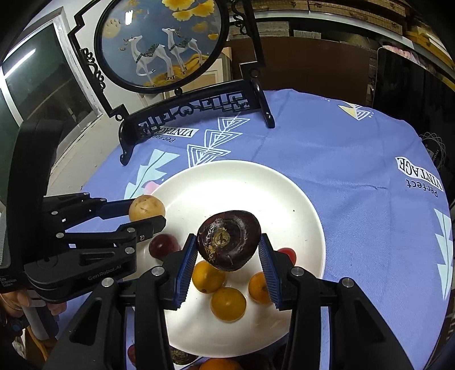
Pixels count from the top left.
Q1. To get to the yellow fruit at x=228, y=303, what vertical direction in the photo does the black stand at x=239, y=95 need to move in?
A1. Down.

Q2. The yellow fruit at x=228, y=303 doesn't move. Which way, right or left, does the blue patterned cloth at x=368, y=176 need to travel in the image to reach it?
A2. Left.

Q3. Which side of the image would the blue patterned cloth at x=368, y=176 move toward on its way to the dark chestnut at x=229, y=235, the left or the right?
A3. Left.

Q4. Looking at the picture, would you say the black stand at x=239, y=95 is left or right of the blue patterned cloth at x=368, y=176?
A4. Left.

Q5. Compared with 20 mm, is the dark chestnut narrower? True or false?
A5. False.

